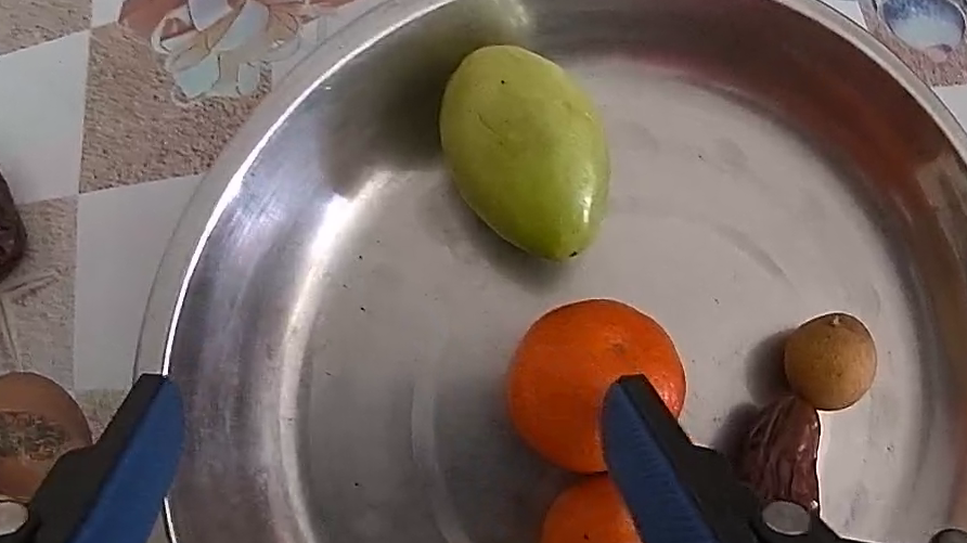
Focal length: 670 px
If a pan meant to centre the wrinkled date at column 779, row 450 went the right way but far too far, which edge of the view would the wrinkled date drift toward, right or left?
left
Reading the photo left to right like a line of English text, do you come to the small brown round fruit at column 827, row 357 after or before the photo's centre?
after
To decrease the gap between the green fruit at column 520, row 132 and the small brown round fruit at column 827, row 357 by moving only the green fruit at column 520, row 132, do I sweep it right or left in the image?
right
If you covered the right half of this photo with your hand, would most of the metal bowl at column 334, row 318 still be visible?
yes
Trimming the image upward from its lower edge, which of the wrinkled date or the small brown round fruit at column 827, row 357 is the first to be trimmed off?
the wrinkled date
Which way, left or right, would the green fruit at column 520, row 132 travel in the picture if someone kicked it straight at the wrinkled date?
right
